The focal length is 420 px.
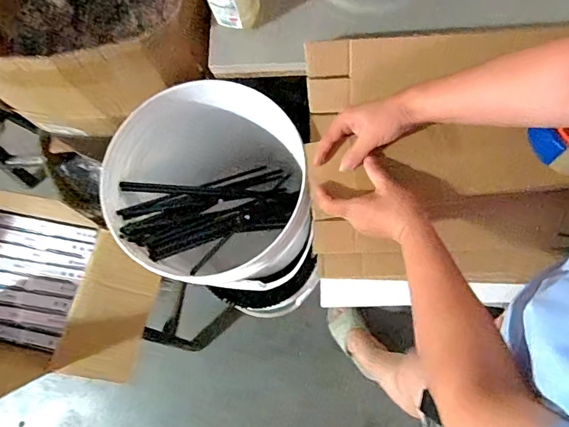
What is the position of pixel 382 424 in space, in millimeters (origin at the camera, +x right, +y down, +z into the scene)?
(301, 623, 1290)

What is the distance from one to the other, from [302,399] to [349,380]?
15.4cm

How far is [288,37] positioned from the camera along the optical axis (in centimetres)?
60.7

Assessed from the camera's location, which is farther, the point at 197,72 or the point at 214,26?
the point at 197,72

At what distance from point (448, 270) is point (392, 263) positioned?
0.523 ft

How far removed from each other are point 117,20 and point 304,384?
3.646 feet

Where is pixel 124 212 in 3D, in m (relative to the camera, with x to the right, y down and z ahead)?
(-0.233, -0.005, 0.653)

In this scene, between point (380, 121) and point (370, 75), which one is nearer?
point (380, 121)

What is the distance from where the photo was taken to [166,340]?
1169 millimetres

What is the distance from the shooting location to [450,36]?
51.9 cm

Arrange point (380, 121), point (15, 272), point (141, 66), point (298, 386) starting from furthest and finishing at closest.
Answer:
point (298, 386), point (15, 272), point (141, 66), point (380, 121)

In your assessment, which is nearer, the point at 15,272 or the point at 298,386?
the point at 15,272

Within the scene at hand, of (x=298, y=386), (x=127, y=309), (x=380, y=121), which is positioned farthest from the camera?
(x=298, y=386)

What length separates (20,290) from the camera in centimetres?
85.3

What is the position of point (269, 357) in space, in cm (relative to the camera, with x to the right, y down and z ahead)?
(-3.5, 44.1, 136.4)

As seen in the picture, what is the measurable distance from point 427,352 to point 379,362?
0.702 m

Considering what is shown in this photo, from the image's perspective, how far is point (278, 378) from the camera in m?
1.347

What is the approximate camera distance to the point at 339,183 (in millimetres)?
544

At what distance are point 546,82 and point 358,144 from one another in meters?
0.217

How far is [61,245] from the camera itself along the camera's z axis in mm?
858

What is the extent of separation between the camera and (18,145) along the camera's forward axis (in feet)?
4.365

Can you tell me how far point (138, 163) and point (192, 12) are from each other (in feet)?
0.965

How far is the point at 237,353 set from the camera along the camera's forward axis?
1.357 m
